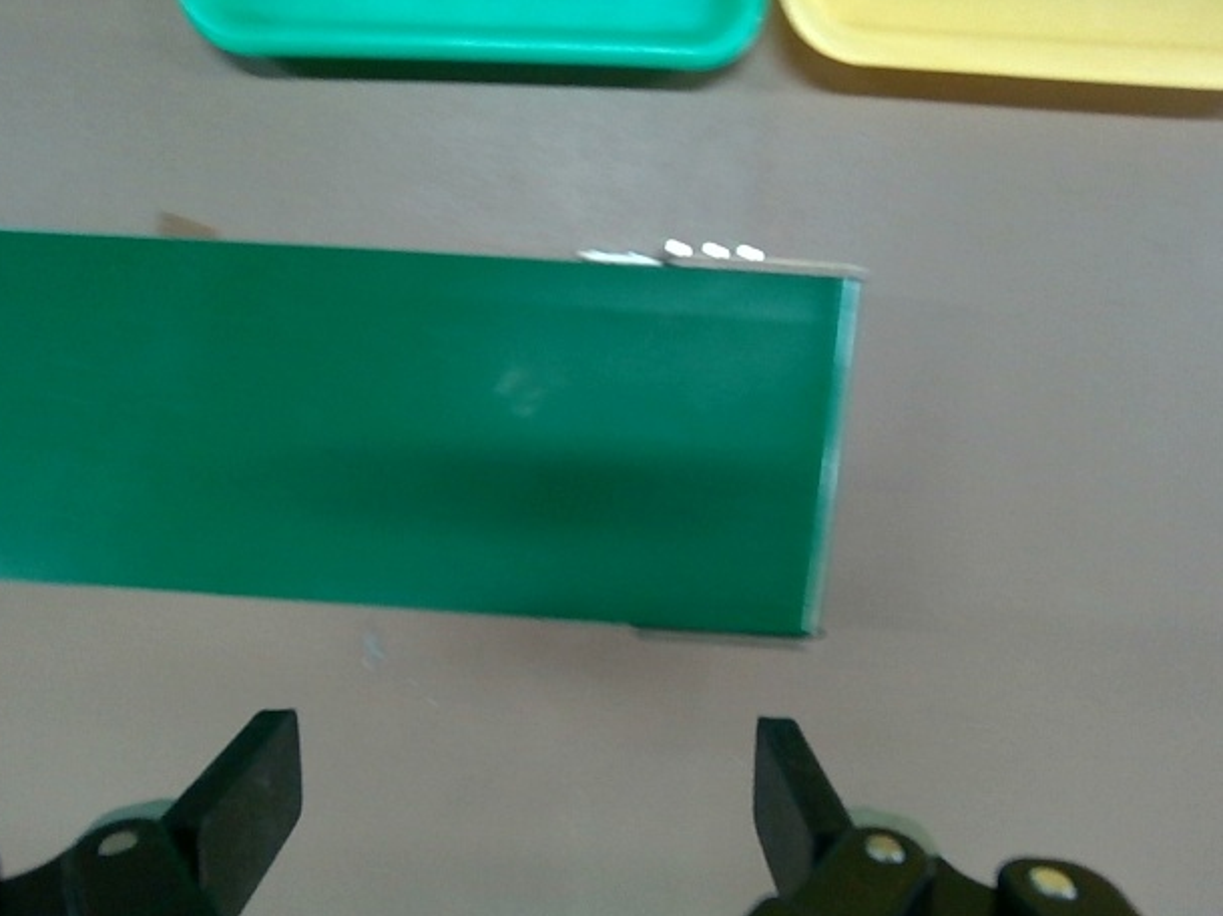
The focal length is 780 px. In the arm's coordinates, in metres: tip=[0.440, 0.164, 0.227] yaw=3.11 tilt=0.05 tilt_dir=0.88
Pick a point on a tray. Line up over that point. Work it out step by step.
Tray: at (555, 17)
Spot straight below the gripper: (568, 534)
Gap right in the image ≈ -0.006 m
Gap up in the image ≈ 0.225 m
Image right, in the arm's axes = (cos(yaw), sin(yaw)) = (cos(3.11), sin(3.11)) = (-1.000, 0.032)
Image up, in the arm's axes = (-sin(yaw), cos(yaw)) = (-0.032, -1.000)
Move = gap right × image right + gap up × image up = -0.006 × (-1.000, 0.032) + 0.225 × (-0.032, -1.000) = (-0.001, -0.225) m
Target = tip + move = (0.440, 0.164) + (-0.001, -0.225) = (0.439, -0.061) m
Length of the move = √((-0.001)² + (-0.225)²) = 0.225 m
Lined up before moving (within 0.02 m)? 0.225 ≥ 0.02, so no
